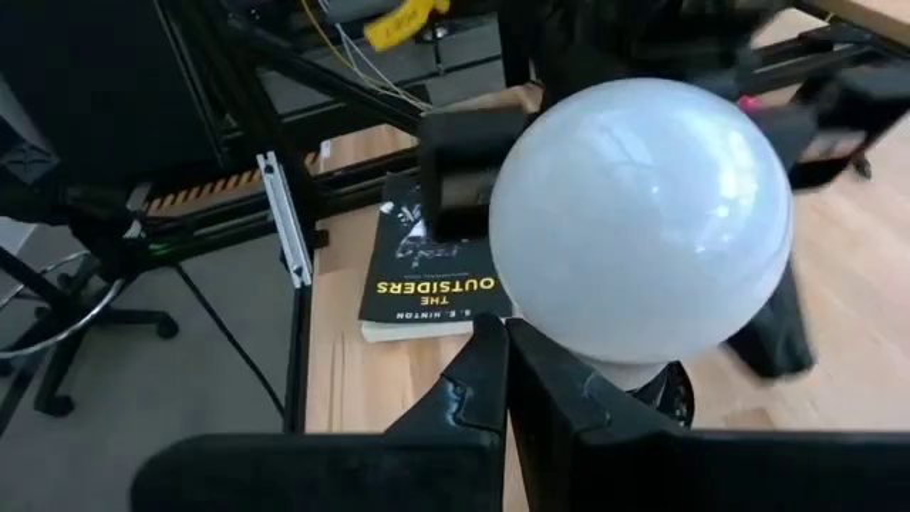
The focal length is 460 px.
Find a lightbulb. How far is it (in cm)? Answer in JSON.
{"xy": [641, 221], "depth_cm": 8.2}
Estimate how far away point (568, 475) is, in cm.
6.0
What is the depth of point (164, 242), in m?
0.59
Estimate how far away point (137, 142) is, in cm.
225.5
